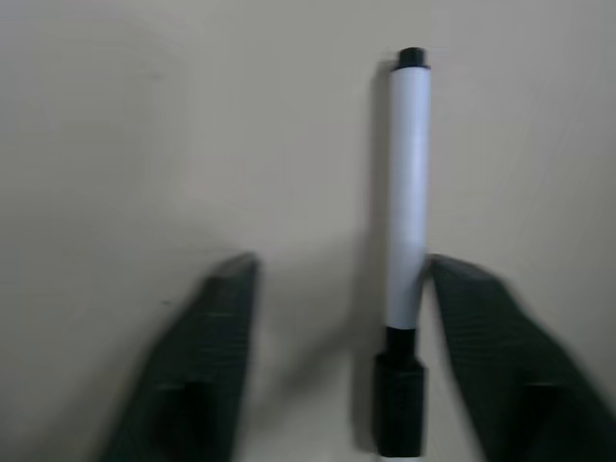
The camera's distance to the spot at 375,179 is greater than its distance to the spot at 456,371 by 20 millimetres.
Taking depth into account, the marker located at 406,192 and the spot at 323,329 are 45 millimetres apart.
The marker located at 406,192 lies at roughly 103 millimetres from the camera.
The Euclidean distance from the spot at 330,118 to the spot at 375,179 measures 21 millimetres.
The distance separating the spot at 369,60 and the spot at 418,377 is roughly 88 millimetres.
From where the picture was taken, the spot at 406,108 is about 100 millimetres away.
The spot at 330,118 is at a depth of 105 millimetres.
